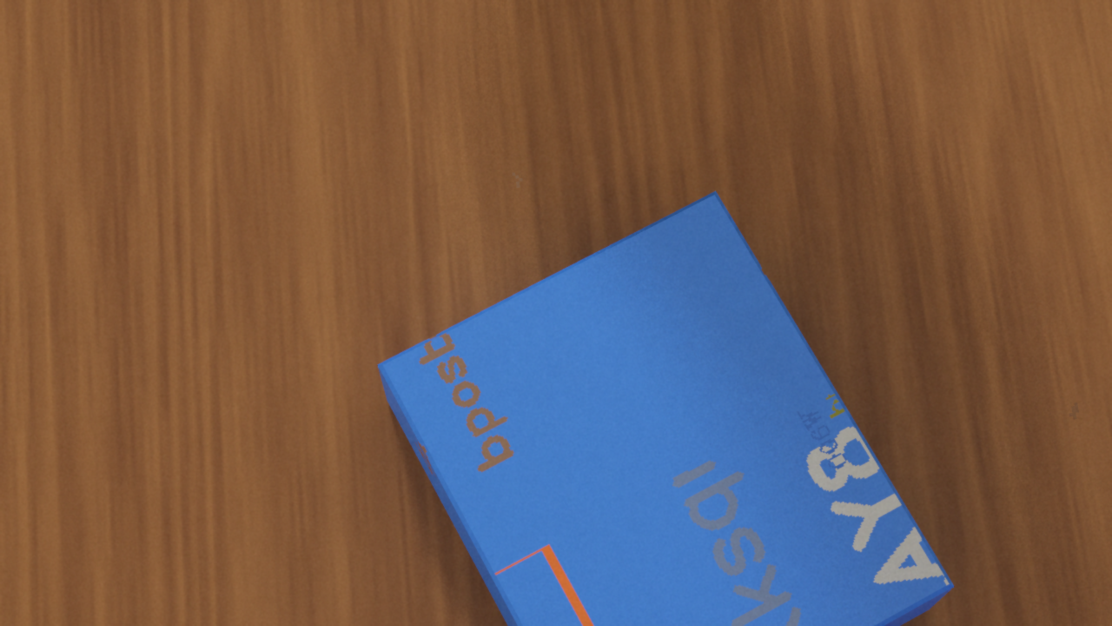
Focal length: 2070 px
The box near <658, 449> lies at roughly 15.2 inches from the camera.
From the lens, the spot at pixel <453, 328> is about 15.5 inches away.
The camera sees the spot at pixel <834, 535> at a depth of 15.0 inches.
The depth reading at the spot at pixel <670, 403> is 15.3 inches.
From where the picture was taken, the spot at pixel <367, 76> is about 17.3 inches away.
